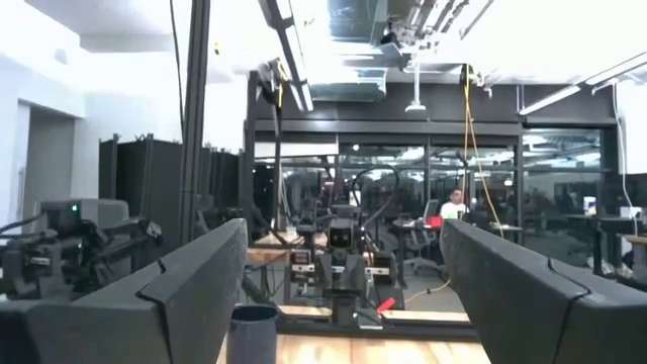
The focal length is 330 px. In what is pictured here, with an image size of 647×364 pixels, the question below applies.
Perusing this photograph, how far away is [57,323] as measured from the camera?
0.04 meters

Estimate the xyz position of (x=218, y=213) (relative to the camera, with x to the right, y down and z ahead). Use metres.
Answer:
(-0.691, 0.228, 2.267)

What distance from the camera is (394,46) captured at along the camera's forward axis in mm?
3803

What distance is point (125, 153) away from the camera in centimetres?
334.6

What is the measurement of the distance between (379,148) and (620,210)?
259.7 centimetres

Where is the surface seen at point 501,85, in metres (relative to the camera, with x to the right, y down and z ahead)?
(2.488, -1.297, 4.481)

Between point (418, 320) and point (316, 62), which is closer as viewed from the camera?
point (418, 320)

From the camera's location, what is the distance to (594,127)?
4.19m

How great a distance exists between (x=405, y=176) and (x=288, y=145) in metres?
1.67

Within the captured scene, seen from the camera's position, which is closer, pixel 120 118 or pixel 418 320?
pixel 418 320

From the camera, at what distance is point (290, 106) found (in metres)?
4.72

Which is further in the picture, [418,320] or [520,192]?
[520,192]

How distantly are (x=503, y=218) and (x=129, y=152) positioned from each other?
4.43m

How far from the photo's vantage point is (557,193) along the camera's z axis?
13.515 ft

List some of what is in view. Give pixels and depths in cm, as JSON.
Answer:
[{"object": "black mug", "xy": [253, 334], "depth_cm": 55.1}]

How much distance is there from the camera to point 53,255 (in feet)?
2.01

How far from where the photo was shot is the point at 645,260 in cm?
273.9

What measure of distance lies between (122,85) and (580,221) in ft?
17.54
